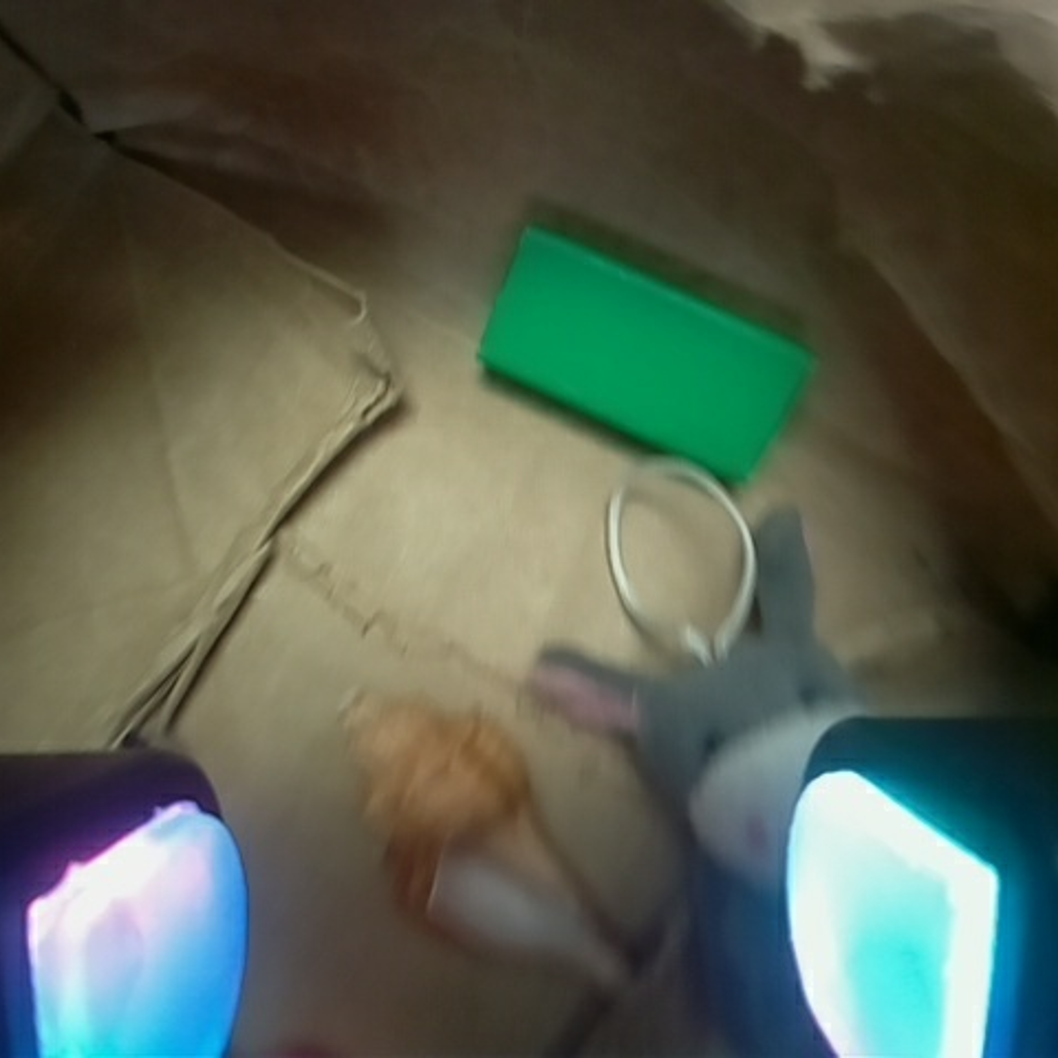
A vertical partition drawn in the image halfway between the tan seashell and the green block at (646, 351) splits the picture in two. Which part holds the tan seashell: left or right?
Left.
In image coordinates where y increases downward, which object has the smaller y value: the tan seashell or the green block at (646, 351)?
The green block.
Someone faces the lens and wants the gray animal. Starting from the tan seashell, which way should they reach, their left or right?
Left.
Starting at the middle of the photo, does the path to the gray animal head towards or away from the right border?
Towards.
